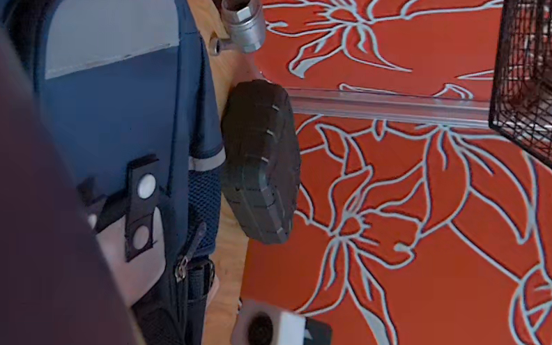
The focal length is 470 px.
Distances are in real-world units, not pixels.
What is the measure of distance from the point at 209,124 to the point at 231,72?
26.9cm

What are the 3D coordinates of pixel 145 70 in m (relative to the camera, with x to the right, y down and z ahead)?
(-0.070, -0.051, 0.240)

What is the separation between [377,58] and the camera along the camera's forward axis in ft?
2.336

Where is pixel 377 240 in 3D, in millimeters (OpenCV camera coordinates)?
(156, 104, 835)

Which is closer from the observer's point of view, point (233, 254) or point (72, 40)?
point (72, 40)

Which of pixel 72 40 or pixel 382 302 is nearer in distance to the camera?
pixel 72 40

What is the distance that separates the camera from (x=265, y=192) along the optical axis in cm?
57.3

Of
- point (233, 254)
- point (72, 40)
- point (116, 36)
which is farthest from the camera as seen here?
point (233, 254)

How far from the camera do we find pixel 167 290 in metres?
0.330

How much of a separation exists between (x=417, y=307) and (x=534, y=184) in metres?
0.246

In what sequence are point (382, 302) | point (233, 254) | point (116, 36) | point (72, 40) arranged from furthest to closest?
point (382, 302), point (233, 254), point (116, 36), point (72, 40)

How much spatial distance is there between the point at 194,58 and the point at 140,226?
0.108 m

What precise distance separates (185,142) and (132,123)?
75mm

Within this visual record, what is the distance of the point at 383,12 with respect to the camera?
0.588 metres

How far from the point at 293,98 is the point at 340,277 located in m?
0.302

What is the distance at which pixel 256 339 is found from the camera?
0.260m

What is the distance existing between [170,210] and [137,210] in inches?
1.48

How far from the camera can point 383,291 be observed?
81.8 cm

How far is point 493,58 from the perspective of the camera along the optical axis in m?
0.676

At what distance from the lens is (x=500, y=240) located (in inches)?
31.75

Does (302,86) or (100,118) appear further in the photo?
(302,86)

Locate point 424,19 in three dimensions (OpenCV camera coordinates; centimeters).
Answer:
(16.3, -16.7, 59.5)

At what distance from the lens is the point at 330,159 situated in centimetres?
87.2
